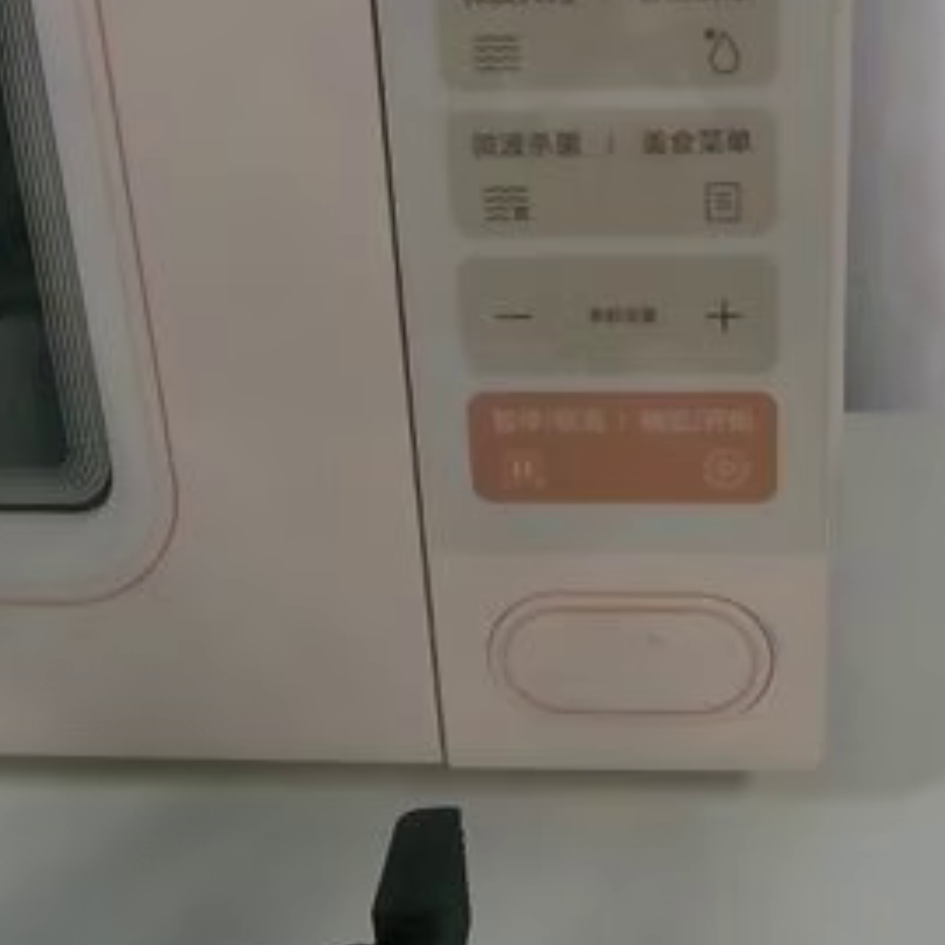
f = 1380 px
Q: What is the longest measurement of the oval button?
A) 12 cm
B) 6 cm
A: B
